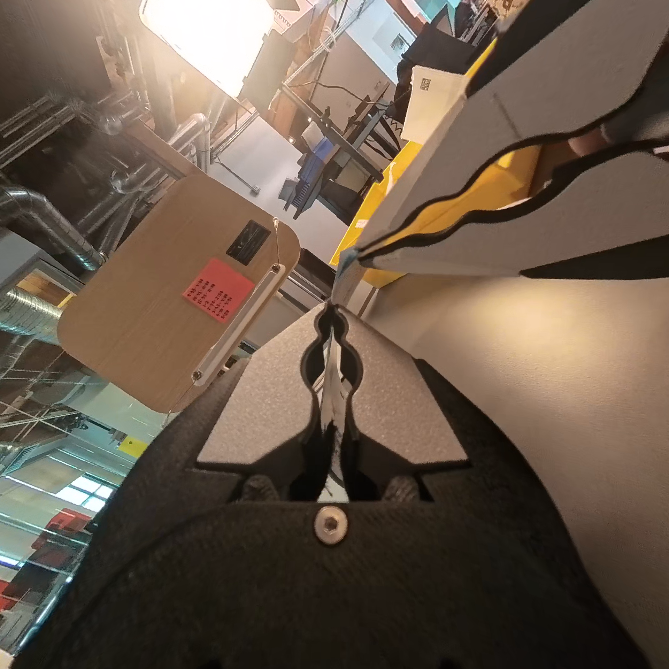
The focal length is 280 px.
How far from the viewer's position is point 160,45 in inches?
87.38

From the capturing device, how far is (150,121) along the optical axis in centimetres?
304.6

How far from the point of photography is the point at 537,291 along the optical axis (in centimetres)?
20.4

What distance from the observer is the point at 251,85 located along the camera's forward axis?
29.36 inches

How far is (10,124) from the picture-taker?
205.1 cm

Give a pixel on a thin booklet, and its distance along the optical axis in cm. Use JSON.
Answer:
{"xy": [344, 286], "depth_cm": 13.8}

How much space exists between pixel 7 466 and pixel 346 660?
22.734ft

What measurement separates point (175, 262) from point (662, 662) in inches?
20.86

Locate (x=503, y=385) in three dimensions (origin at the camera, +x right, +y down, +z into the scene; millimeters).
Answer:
(108, 32, 180)

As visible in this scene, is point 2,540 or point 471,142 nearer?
point 471,142

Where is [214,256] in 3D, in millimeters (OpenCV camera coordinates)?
(-188, -122, 439)

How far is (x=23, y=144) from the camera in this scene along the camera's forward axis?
205.9 centimetres

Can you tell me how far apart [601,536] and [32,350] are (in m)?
5.67

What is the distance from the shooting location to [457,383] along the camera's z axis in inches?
8.41

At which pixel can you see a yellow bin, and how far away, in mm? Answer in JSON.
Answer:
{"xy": [489, 195], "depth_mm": 275}

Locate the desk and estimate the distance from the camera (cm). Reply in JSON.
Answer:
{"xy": [543, 362], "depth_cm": 16.7}

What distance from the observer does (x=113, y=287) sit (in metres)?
0.42

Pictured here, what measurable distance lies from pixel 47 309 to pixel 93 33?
2.85 m

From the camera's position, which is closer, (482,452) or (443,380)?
(482,452)

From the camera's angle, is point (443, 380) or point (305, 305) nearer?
point (443, 380)
